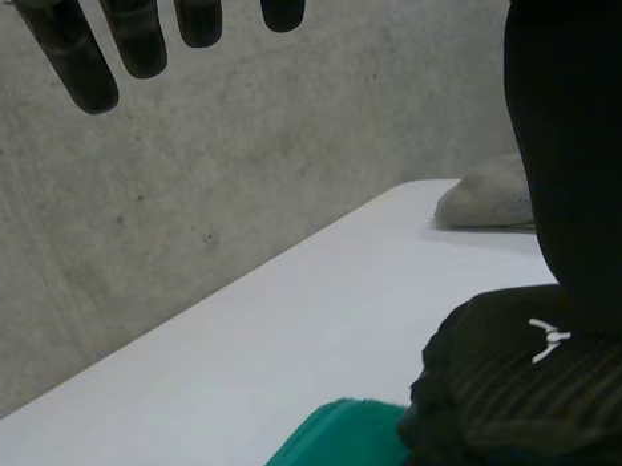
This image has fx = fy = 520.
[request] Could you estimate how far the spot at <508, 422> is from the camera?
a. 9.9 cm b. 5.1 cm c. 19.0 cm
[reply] c
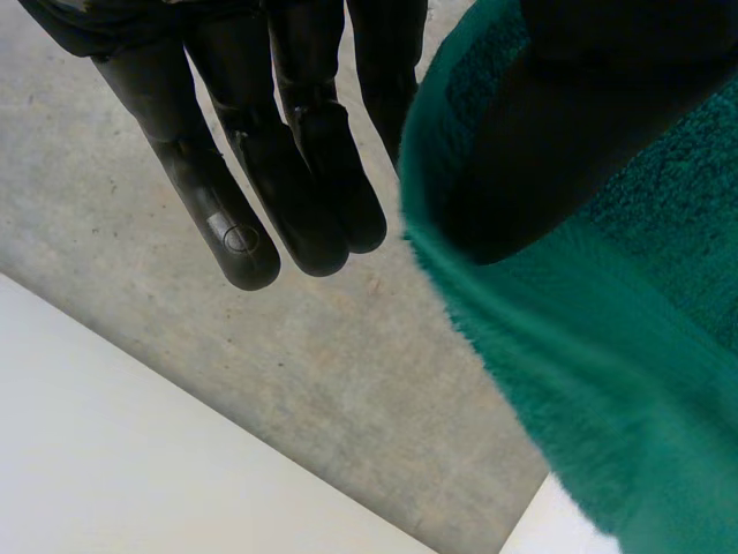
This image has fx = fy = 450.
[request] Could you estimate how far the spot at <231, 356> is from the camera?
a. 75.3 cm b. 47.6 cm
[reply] a
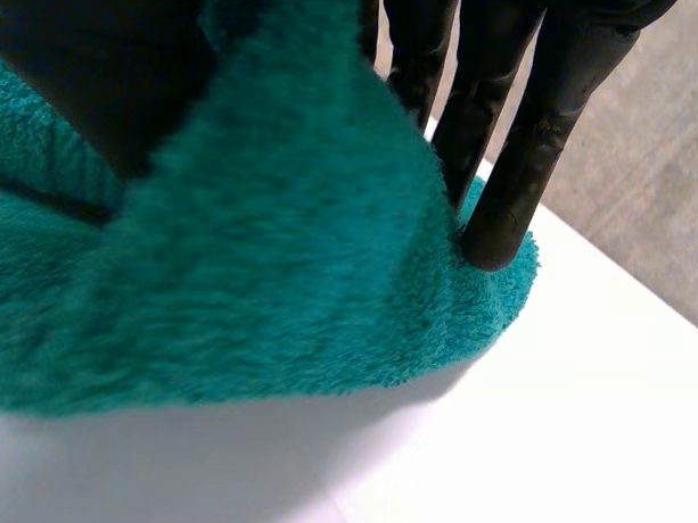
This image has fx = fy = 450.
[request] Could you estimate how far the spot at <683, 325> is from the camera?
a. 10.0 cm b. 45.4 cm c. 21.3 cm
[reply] b
